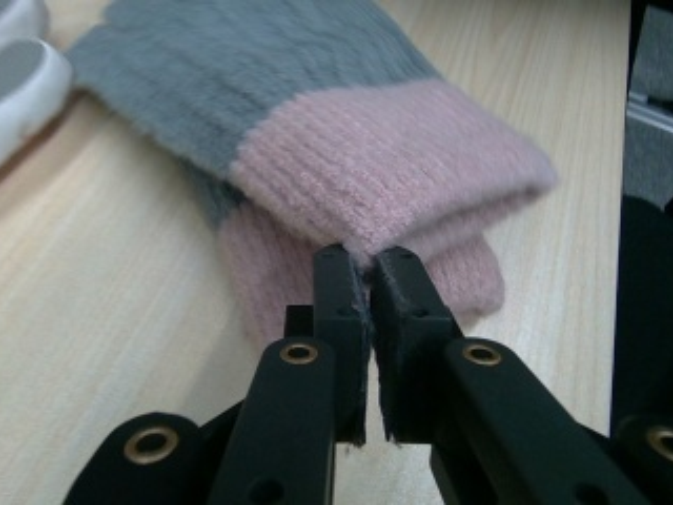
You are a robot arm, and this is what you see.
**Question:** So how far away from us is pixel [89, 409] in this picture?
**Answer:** The camera is 124 millimetres from pixel [89, 409].

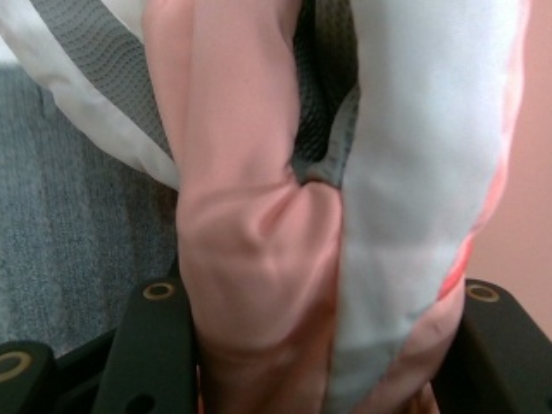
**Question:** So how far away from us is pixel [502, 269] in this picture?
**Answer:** The camera is 236 millimetres from pixel [502, 269].

